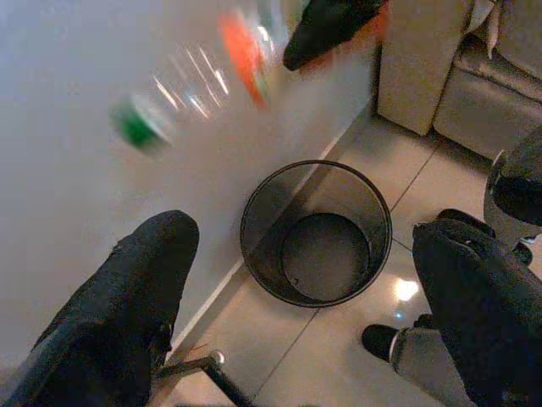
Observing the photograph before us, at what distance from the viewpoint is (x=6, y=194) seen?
11.02 inches

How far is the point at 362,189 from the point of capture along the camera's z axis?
713 millimetres

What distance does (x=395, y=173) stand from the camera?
0.797 metres

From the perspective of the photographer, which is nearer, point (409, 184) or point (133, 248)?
point (133, 248)

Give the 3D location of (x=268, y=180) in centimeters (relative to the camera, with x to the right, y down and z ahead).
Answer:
(-1.1, -4.2, 64.0)

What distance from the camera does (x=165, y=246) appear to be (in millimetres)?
80

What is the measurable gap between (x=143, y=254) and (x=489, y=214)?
0.494 metres

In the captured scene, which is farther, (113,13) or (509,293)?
(113,13)

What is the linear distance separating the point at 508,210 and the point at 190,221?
1.377 ft

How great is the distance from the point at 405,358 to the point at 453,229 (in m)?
0.399

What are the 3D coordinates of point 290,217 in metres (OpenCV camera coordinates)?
(0.037, 0.033, 0.786)

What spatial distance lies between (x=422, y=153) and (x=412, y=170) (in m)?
0.049

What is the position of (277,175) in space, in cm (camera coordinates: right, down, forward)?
(0.6, -5.1, 65.5)

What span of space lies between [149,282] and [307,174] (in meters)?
0.687

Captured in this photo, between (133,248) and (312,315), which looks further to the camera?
(312,315)

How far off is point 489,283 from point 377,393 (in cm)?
71.9

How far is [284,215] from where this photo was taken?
774 mm

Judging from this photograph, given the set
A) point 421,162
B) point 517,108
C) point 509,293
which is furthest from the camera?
point 421,162

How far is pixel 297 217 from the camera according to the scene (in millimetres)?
801

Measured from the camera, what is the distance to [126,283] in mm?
65

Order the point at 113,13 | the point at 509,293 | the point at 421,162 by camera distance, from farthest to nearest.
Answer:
the point at 421,162 > the point at 113,13 > the point at 509,293

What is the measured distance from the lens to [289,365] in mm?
713

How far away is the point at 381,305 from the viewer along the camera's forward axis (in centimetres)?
71.6
